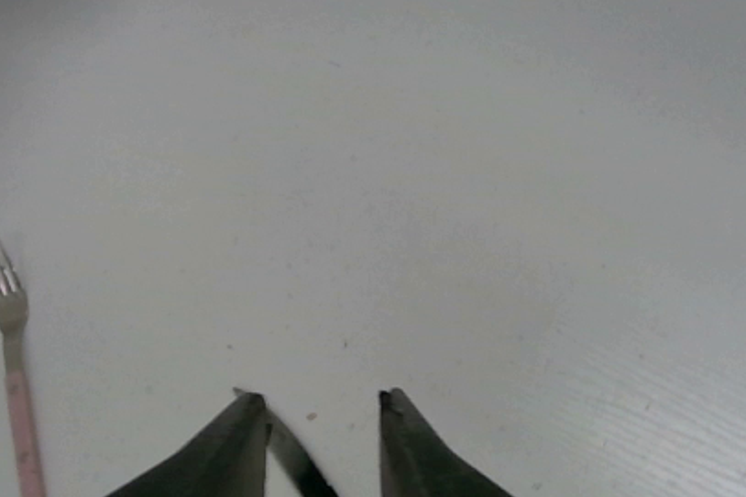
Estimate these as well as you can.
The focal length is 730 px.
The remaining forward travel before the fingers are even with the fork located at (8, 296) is 24 centimeters.
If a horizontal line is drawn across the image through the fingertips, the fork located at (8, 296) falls above it.
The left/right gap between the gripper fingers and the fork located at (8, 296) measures 23 centimeters left.
